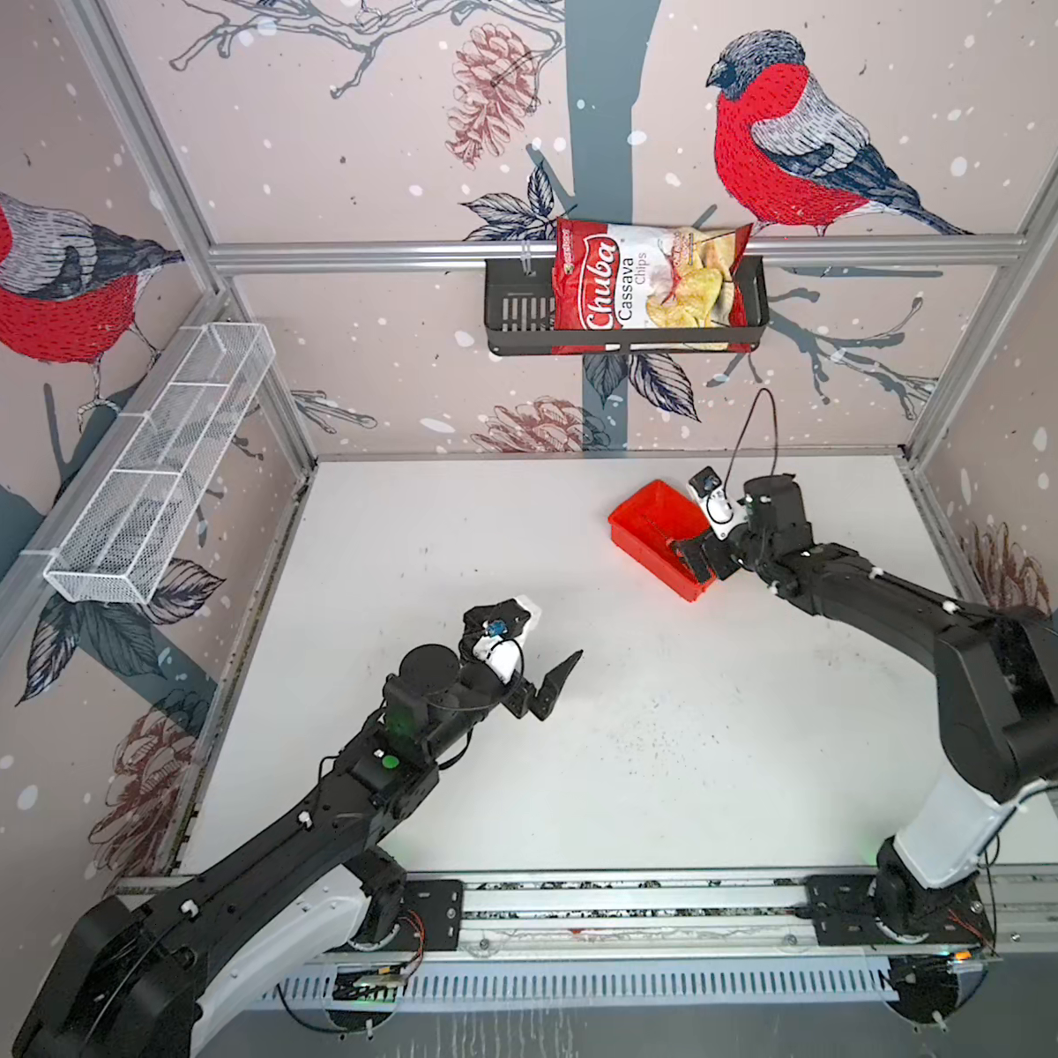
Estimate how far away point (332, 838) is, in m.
0.527
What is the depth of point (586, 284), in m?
0.897
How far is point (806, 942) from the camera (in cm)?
73.8
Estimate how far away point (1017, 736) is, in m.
0.483
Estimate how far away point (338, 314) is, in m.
1.055
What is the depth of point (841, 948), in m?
0.732
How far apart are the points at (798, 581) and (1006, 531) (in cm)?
54.6
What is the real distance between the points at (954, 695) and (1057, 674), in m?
0.081
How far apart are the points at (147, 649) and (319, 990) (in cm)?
46.4
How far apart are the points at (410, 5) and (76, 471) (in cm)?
66.1
